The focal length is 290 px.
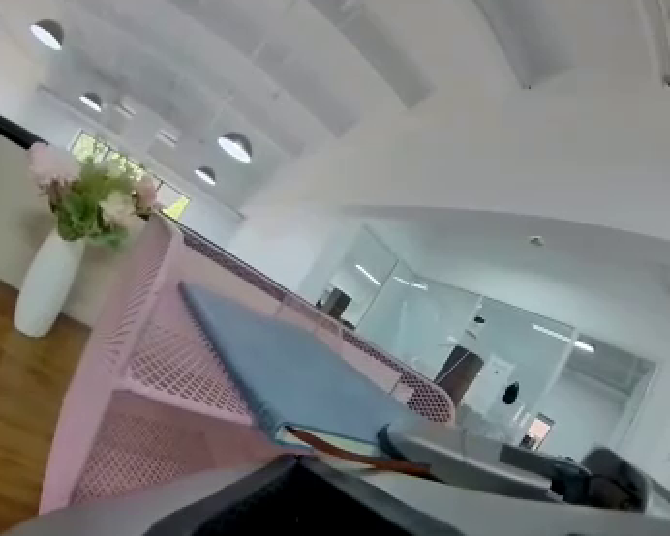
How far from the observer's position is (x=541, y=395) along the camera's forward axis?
2506mm

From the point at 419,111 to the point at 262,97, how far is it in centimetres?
244.5

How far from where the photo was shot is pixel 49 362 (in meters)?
0.30

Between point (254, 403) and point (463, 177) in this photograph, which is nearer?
point (254, 403)

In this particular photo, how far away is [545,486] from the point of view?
3.36 inches

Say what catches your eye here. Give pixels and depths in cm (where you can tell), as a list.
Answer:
- notebook [289,370]
- organizer [134,380]: 7.0 cm

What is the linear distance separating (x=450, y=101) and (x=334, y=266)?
2282mm

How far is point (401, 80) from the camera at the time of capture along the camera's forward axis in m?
3.13

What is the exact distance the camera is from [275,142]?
17.136 ft

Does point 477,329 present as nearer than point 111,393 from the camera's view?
No

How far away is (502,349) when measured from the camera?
122.37 inches

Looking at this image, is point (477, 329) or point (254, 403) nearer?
point (254, 403)

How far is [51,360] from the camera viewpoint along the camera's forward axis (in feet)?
1.02

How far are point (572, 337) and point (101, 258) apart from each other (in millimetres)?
3713

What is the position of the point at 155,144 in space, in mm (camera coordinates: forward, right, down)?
(5206, -3542, -2647)

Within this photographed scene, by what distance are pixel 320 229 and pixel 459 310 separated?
214.2 cm

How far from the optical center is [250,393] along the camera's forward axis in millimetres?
103

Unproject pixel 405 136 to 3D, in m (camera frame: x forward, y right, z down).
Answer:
(3.110, 0.773, -1.433)
